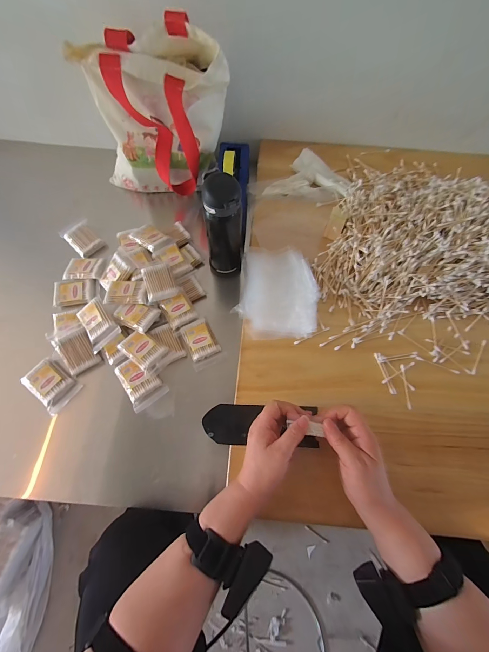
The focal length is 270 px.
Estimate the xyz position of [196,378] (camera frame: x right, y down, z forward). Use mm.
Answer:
(-90, 99, 513)

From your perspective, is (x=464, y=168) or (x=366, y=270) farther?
(x=464, y=168)

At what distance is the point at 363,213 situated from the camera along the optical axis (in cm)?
52.0

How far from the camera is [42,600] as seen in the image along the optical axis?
716 millimetres

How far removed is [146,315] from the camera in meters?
0.509

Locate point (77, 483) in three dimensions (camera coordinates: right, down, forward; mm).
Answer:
(-273, 258, 444)

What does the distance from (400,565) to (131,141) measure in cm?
79.6

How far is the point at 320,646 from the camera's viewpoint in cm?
68.9

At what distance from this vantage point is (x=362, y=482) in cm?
31.7

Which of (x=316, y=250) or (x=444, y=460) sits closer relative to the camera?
(x=444, y=460)

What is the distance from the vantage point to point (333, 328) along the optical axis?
484mm

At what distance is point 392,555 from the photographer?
0.307 m

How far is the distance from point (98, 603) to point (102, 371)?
12.59 inches

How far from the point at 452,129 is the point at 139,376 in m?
0.910

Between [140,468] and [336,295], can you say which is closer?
[140,468]

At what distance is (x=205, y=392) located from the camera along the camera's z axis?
0.508m

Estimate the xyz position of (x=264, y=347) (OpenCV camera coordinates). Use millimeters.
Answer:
(35, 38, 473)

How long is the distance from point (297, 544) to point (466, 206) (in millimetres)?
922

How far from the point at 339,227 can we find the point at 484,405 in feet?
1.286

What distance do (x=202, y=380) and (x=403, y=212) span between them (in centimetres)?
48.4

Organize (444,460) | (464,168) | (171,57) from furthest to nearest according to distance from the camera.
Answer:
(464,168) > (171,57) > (444,460)

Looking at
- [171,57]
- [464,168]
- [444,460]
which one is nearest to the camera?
[444,460]

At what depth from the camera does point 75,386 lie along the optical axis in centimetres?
49.2
